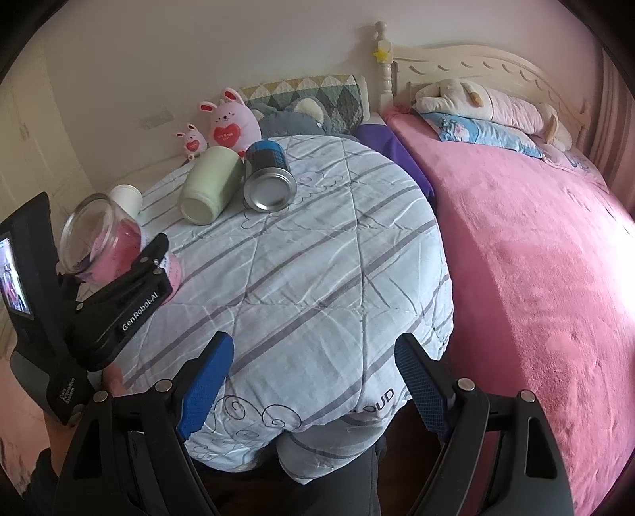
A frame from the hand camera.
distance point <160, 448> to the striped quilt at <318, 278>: 19cm
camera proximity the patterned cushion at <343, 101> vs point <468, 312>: point <468, 312>
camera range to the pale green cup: 28cm
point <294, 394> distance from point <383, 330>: 9cm
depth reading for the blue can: 27cm
